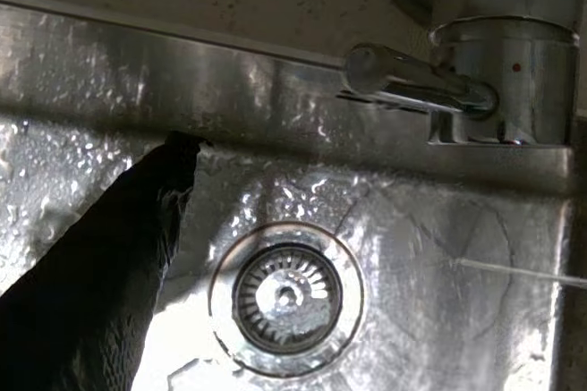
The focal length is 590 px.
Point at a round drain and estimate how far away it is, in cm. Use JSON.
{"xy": [284, 284], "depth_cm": 44.2}
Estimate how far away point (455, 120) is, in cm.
17.5
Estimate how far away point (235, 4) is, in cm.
22.2
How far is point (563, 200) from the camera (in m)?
0.488
